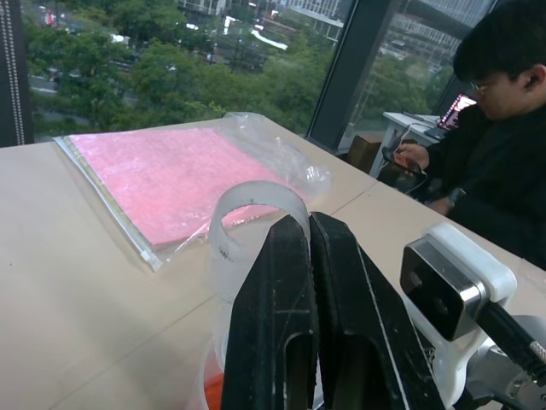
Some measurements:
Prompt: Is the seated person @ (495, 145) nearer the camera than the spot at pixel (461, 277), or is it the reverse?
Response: spot at pixel (461, 277)

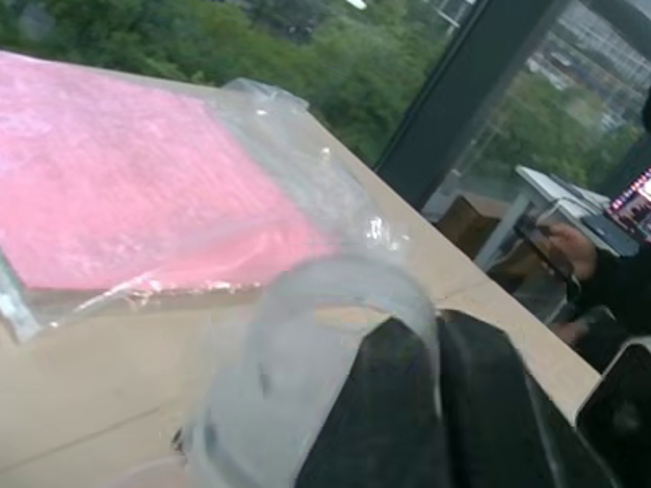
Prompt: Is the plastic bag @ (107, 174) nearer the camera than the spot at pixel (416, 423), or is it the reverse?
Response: spot at pixel (416, 423)

